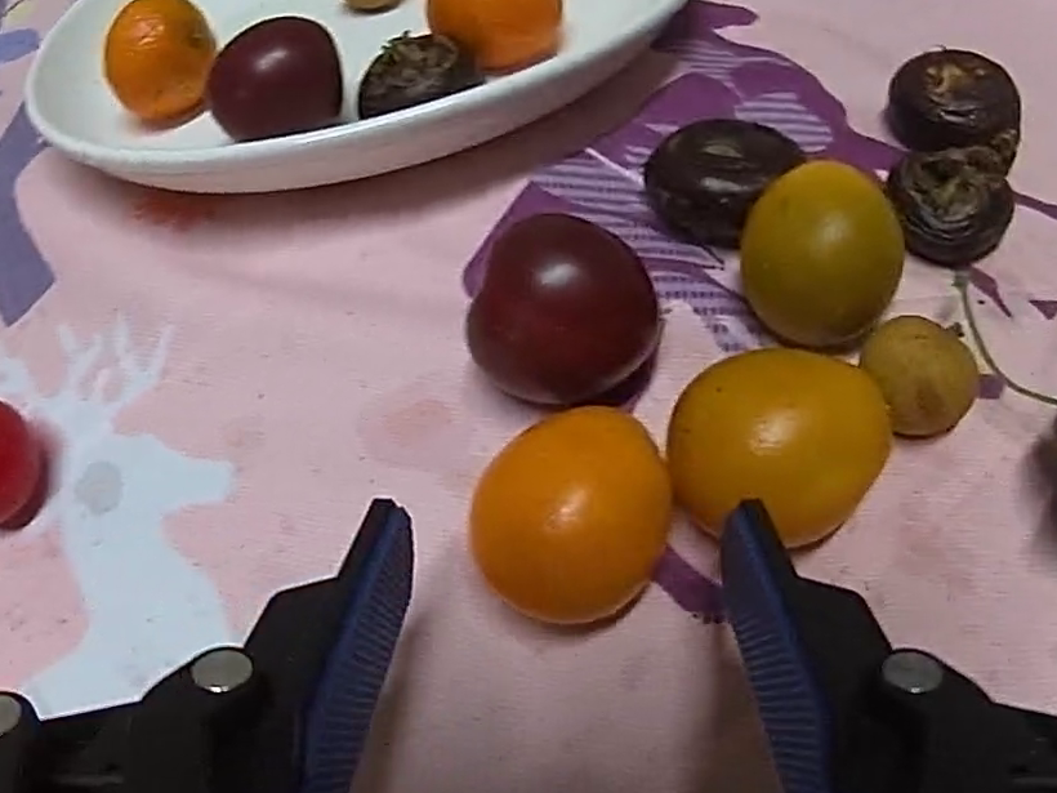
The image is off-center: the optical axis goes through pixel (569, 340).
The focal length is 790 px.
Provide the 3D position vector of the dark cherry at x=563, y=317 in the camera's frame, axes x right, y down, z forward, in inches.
0.0, -0.1, 6.0

